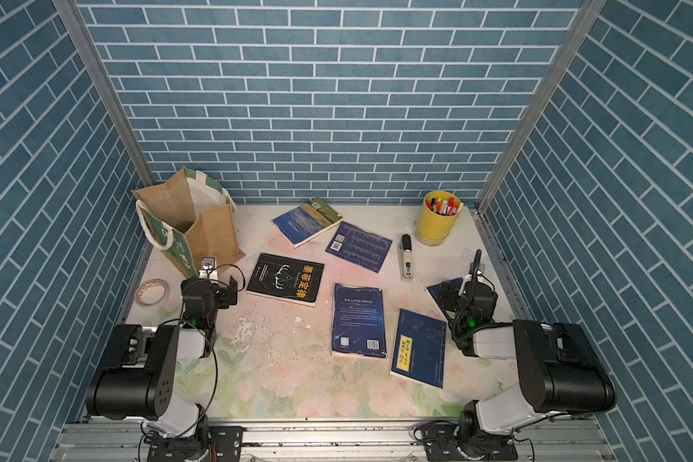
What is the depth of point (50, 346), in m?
0.73
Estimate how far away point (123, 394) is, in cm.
44.4
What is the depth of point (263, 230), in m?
1.16
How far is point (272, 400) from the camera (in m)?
0.82
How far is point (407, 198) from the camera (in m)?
1.25
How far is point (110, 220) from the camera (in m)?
0.96
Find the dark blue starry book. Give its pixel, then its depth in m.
(358, 319), 0.947 m
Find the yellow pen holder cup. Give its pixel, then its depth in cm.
(433, 228), 107.0 cm
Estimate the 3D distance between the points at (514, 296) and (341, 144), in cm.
71.3
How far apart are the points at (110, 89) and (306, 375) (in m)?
0.93
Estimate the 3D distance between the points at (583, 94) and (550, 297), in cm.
52.7
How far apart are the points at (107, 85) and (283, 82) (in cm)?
47.4
